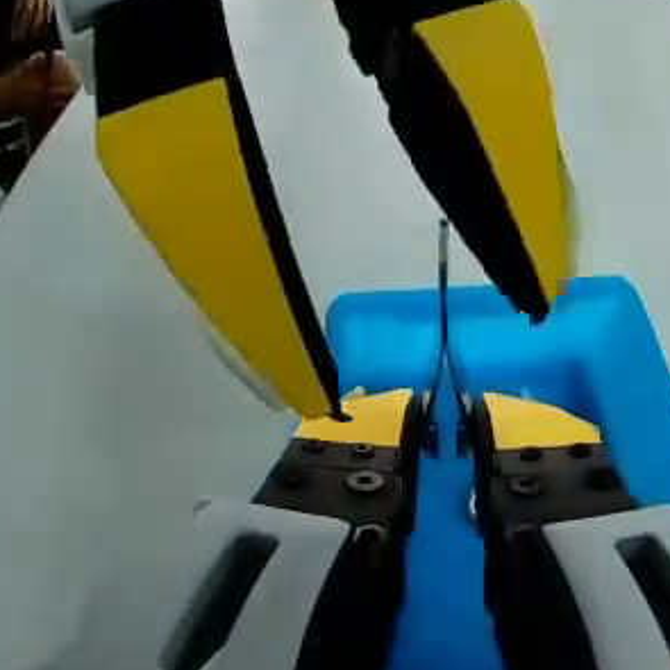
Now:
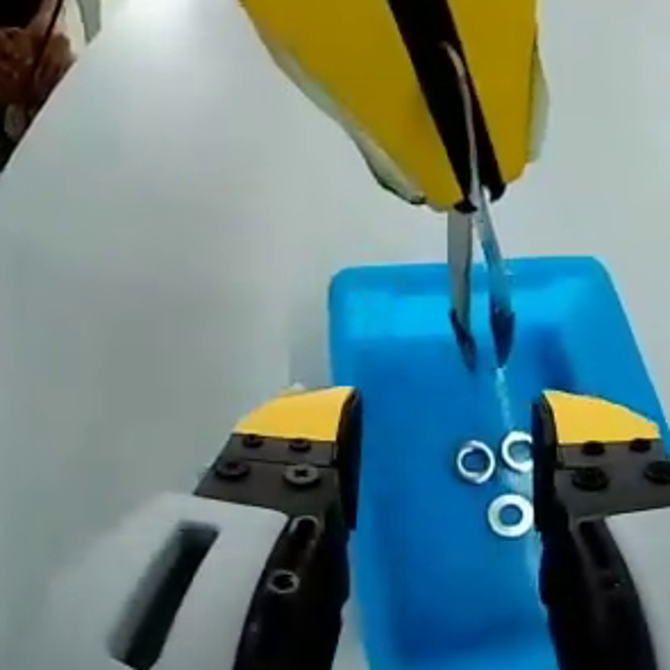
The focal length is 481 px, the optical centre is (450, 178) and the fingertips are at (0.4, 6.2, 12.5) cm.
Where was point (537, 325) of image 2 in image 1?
[563, 352]
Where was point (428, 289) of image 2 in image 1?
[433, 313]
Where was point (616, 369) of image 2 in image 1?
[646, 398]
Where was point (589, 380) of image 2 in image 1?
[616, 409]
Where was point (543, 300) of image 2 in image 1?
[569, 324]
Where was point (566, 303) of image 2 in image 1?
[593, 327]
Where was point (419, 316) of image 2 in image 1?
[427, 342]
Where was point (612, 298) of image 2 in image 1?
[642, 321]
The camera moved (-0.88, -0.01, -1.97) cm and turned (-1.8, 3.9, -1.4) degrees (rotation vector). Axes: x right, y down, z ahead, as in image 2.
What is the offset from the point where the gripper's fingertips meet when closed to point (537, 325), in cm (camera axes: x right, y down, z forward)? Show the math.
Same point in image 1: (563, 352)
Lens distortion: too large to triangulate
Depth by eye ~ 23.2 cm
Right of the camera ~ 4.4 cm
Down from the camera ~ 7.5 cm
Offset = (right, down, depth) - fingertips = (4.4, 7.5, 23.2) - (0.4, 6.2, 12.5) = (4.0, 1.3, 10.7) cm
Would the fingertips close on that exact spot? no
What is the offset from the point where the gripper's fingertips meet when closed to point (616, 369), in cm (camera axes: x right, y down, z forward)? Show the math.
Same point in image 1: (646, 398)
Lens distortion: too large to triangulate
Depth by eye ~ 18.8 cm
Right of the camera ~ 7.2 cm
Down from the camera ~ 8.3 cm
Offset = (right, down, depth) - fingertips = (7.2, 8.3, 18.8) - (0.4, 6.2, 12.5) = (6.8, 2.1, 6.3) cm
Would the fingertips close on that exact spot? no
